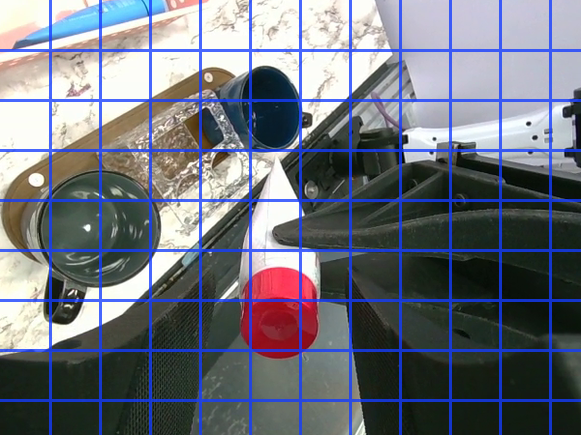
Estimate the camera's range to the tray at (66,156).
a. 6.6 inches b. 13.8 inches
b
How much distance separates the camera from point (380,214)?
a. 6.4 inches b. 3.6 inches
a
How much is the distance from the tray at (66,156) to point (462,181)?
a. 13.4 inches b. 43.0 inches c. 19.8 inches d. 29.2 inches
a
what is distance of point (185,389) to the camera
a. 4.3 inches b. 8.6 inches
a
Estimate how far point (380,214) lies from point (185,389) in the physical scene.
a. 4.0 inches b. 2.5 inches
a
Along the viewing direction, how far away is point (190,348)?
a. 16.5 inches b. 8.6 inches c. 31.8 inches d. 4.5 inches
d
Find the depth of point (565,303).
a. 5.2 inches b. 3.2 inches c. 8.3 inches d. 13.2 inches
a
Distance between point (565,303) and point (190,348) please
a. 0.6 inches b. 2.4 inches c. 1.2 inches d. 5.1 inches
d
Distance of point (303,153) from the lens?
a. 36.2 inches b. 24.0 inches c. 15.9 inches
b
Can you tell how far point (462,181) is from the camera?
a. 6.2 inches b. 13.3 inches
a
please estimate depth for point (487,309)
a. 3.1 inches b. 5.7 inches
b
